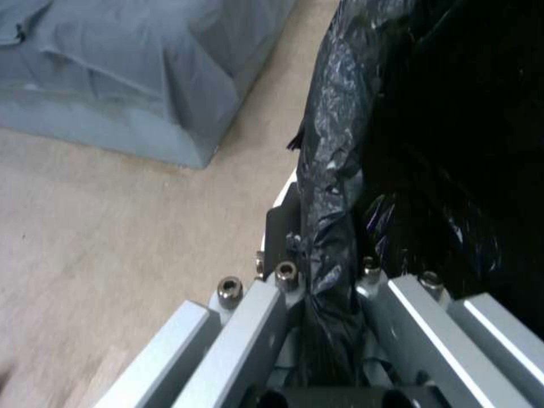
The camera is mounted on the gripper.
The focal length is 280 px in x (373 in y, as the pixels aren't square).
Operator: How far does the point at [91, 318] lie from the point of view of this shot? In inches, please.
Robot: approximately 23.0in
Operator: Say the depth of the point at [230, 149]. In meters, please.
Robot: approximately 0.744m
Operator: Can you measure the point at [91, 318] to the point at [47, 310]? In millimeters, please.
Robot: approximately 135mm
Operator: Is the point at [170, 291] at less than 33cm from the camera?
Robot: nope
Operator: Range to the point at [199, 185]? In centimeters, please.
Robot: approximately 70.4cm
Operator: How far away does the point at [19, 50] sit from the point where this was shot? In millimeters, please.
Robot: approximately 693mm
